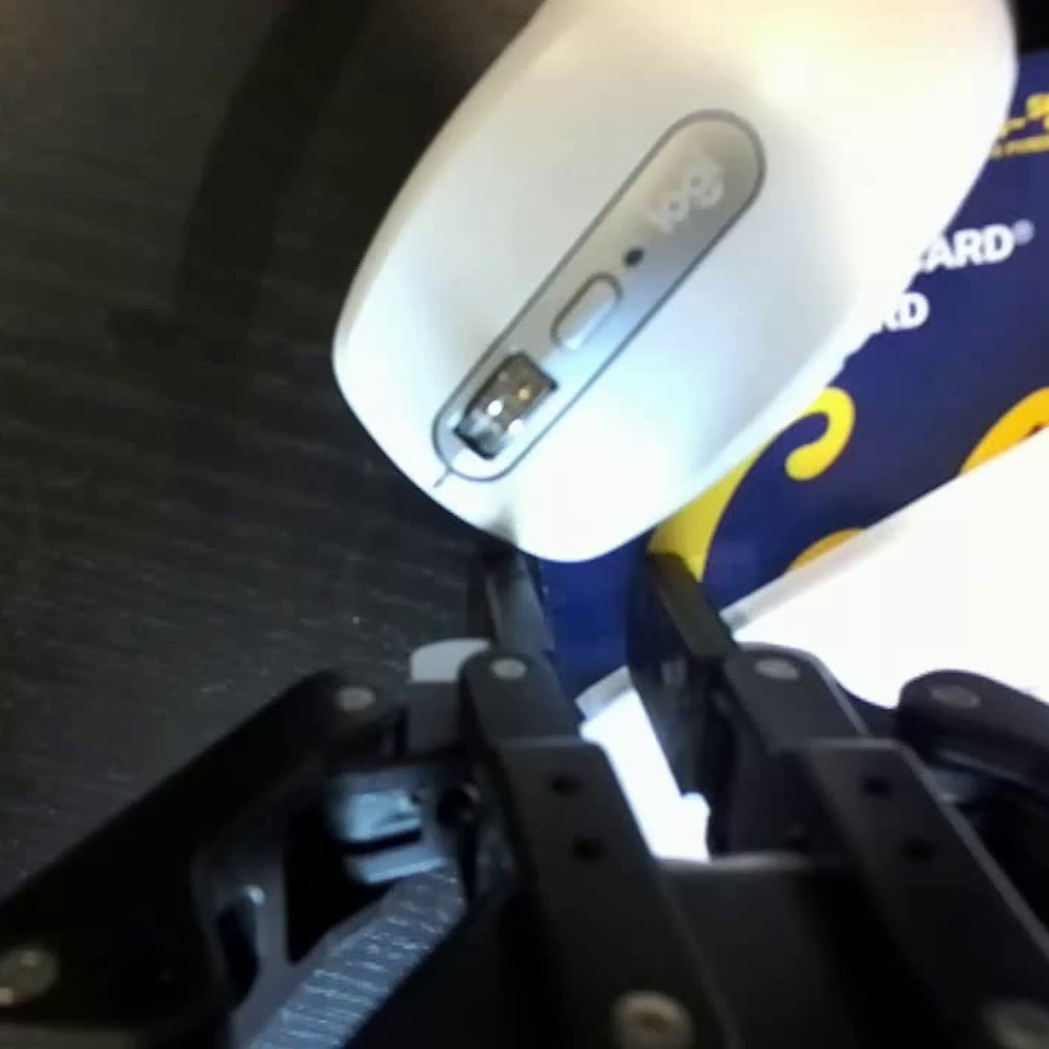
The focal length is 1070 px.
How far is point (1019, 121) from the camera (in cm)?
15.3
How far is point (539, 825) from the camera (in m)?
0.092
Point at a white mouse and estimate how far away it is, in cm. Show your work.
Pixel: (665, 261)
Edges: (485, 75), (852, 350)
Apparent size = √((852 − 485)² + (350 − 75)²) = 459 px
True size ≈ 5.7 cm
Depth = focal length × true size / apparent size = 1070 × 5.7 / 459 = 13.3 cm
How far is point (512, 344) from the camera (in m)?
0.139
